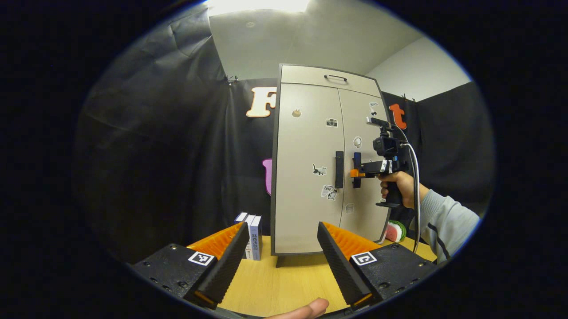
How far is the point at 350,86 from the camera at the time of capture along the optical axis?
0.545 meters

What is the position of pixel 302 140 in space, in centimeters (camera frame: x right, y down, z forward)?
(6.9, -8.9, 50.5)

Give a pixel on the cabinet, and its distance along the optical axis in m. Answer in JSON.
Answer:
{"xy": [306, 186], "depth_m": 0.492}

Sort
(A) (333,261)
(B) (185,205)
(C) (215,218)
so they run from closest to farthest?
1. (A) (333,261)
2. (B) (185,205)
3. (C) (215,218)

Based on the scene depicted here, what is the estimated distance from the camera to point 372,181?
0.505 metres

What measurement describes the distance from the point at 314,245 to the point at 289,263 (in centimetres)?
18.6

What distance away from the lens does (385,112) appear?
538 millimetres

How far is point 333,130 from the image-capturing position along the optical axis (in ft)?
1.688

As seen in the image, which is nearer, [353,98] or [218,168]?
[353,98]

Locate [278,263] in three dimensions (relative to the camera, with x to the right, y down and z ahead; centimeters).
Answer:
(-2.3, 53.7, 49.6)

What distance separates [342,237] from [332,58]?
2.536 m

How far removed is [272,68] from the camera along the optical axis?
5.435 ft

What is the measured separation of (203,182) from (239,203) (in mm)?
328

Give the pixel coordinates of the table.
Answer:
(284, 283)

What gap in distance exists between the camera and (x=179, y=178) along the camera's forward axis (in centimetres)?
49.7

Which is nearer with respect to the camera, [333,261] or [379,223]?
[333,261]

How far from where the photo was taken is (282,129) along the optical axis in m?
0.505

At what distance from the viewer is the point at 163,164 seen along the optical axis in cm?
39.2

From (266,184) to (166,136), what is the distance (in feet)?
2.269
